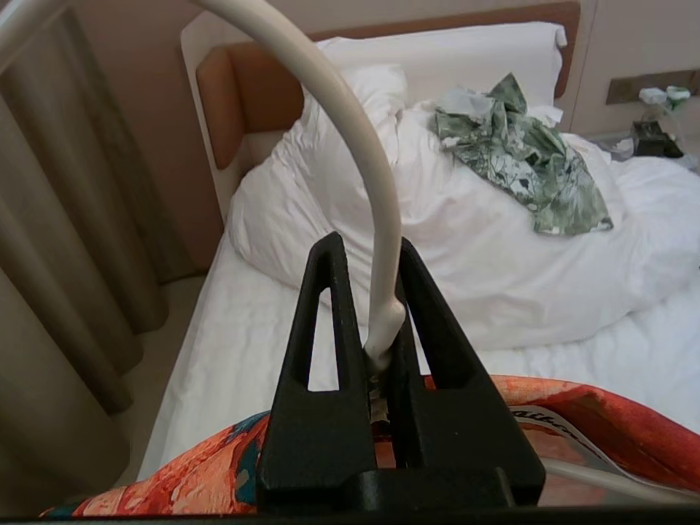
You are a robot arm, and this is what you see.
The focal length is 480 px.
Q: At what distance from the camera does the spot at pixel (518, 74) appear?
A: Estimated at 146.0 centimeters.
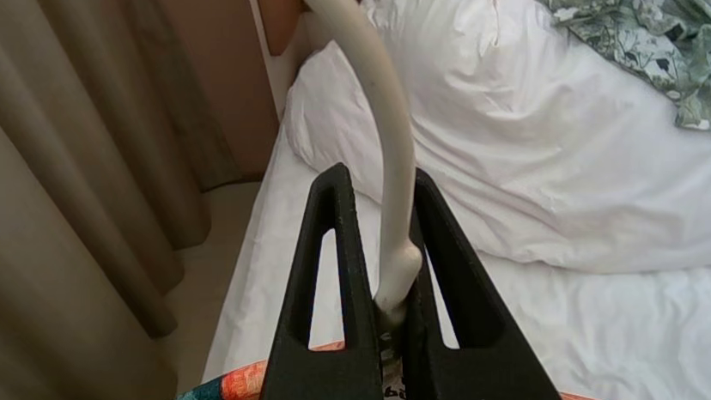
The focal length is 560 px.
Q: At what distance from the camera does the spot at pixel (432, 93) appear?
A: Estimated at 97.6 centimeters.
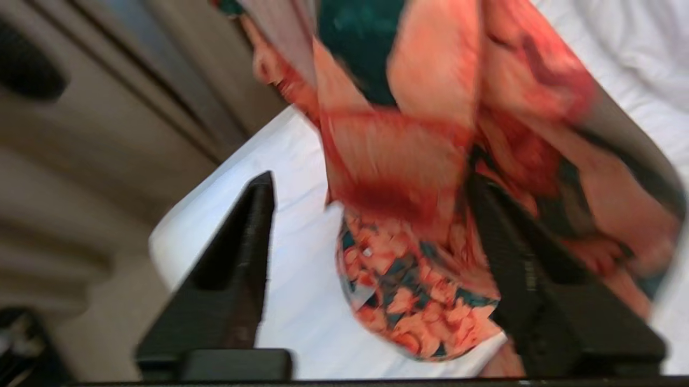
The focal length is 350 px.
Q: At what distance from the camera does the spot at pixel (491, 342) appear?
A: Estimated at 59.1 centimeters.
